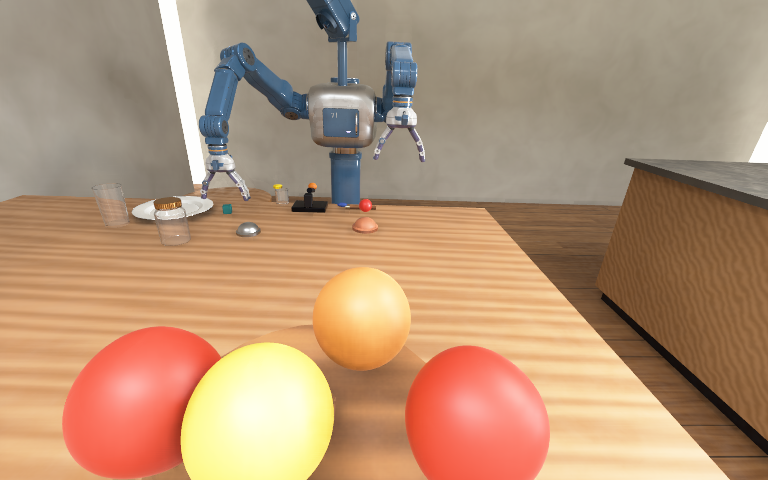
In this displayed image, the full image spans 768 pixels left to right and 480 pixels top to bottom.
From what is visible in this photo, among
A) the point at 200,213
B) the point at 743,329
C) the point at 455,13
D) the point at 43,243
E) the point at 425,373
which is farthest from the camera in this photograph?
the point at 455,13

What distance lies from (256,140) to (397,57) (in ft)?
10.11

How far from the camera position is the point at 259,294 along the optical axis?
80.8 centimetres

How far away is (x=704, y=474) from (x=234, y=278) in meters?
0.93

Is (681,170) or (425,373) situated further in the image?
(681,170)

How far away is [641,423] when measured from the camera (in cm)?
53.1

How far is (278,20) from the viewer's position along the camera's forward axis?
10.747 ft

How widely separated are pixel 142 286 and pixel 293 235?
431 millimetres

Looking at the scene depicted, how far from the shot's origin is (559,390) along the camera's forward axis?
584 millimetres

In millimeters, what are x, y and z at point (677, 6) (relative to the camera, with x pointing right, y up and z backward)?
(2833, 2254, -3330)

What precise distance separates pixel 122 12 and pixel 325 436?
10.845ft

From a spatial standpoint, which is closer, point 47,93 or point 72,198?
point 72,198

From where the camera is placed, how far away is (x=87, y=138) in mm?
2112

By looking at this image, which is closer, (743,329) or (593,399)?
(593,399)

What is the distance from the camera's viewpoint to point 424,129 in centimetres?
372.8

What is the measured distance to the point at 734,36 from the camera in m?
3.45

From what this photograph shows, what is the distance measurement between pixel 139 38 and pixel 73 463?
3.11m

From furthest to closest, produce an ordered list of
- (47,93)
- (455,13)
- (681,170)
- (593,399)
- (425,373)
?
(455,13)
(47,93)
(681,170)
(593,399)
(425,373)

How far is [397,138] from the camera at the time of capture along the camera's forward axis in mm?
3758

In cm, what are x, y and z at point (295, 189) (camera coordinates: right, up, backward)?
(-101.5, 57.9, -395.6)

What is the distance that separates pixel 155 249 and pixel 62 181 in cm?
154.0

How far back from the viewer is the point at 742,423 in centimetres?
139.4

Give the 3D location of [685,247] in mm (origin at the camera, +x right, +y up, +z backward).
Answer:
(1416, -35, -1619)
